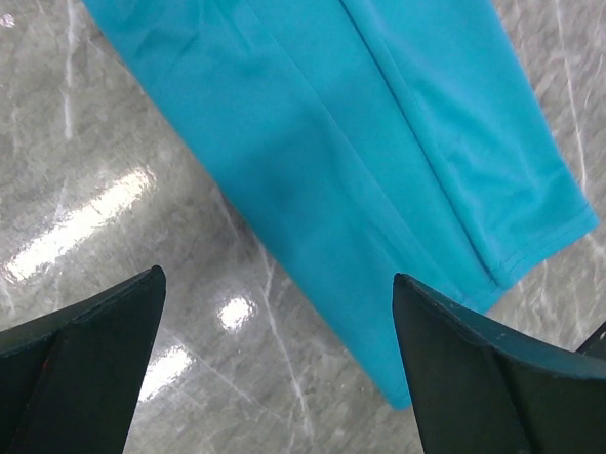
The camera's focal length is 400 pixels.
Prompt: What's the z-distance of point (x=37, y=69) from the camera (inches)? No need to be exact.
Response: I'd estimate 9 inches.

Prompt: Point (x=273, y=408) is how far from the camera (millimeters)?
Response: Estimated at 269 millimeters.

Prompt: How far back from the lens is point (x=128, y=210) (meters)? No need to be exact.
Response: That's 0.23 meters.

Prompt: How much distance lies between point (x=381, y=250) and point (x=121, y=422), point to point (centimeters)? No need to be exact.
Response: Roughly 20 centimeters.

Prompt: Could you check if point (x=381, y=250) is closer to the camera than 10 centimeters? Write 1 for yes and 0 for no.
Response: 0

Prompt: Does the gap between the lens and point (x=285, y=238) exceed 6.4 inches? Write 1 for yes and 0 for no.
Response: 1

